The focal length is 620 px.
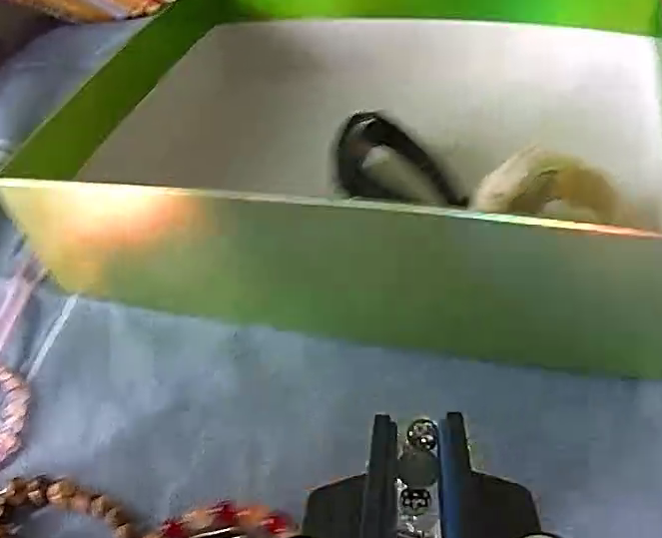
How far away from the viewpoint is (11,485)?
20.9 cm

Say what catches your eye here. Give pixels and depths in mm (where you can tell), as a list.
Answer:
- pale green bead bracelet (417, 488)
- green box (370, 278): 201 mm

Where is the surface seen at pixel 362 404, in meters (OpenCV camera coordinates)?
(0.011, 0.048, 0.217)

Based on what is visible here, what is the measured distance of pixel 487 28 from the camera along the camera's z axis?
31.9 cm

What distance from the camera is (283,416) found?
8.66 inches

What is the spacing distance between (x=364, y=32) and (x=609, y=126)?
0.15 meters

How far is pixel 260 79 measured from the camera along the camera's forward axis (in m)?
0.39

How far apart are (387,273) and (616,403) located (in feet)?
0.30

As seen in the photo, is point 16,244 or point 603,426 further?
point 16,244

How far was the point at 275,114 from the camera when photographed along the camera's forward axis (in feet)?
1.17

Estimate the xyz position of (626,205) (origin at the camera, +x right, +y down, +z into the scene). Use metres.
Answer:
(0.126, -0.028, 0.242)

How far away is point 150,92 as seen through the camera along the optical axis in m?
0.33

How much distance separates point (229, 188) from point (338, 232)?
5.54 inches

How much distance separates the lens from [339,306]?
8.63 inches

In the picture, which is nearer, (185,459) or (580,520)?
(580,520)

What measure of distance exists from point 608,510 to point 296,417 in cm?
11.3

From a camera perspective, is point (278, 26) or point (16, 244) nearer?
point (16, 244)

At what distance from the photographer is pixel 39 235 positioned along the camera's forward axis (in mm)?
252
